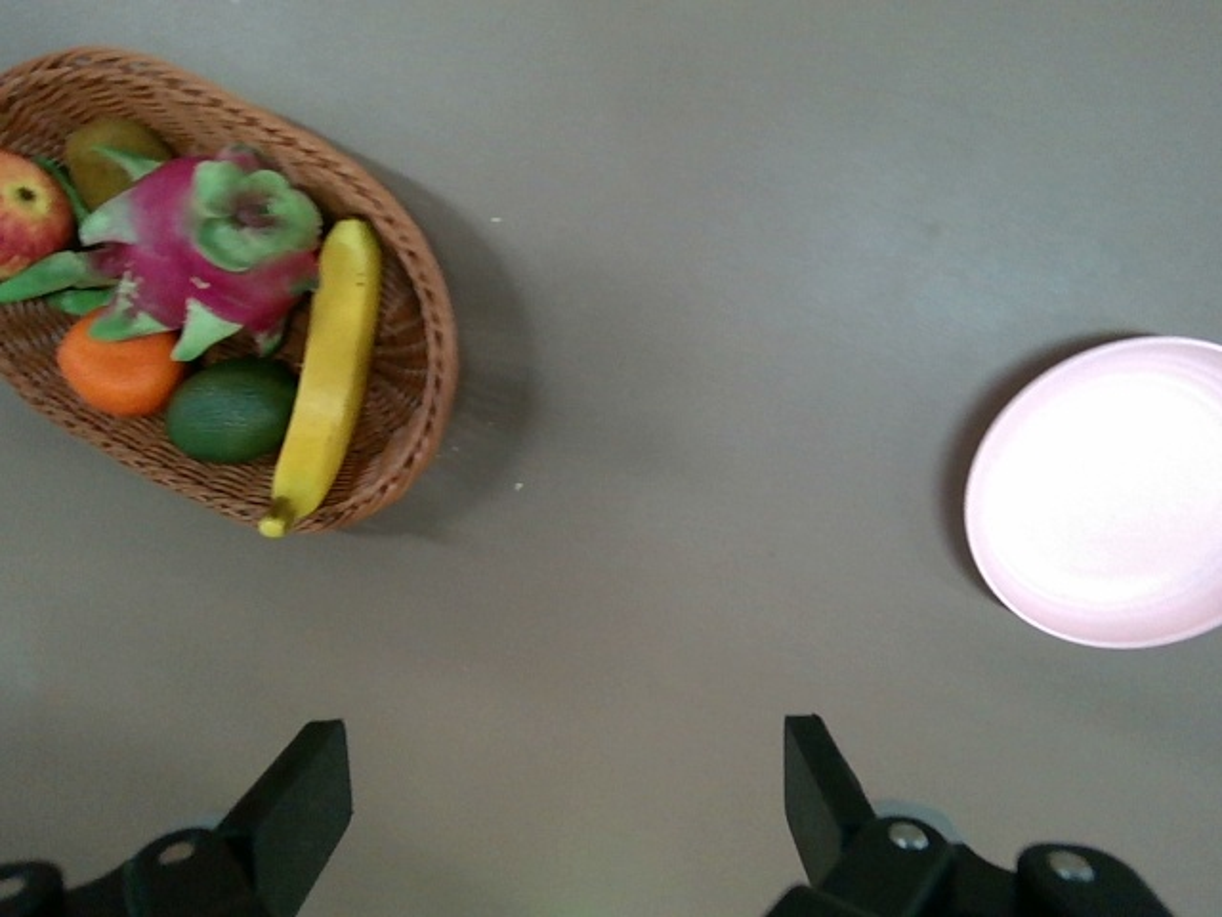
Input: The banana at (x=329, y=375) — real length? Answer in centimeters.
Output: close to 19 cm
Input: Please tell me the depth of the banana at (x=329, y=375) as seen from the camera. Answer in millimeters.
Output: I'd say 458 mm.
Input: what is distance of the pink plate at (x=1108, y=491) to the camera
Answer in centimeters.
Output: The depth is 46 cm.
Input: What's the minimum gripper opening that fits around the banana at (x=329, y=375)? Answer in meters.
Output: That'd be about 0.04 m.
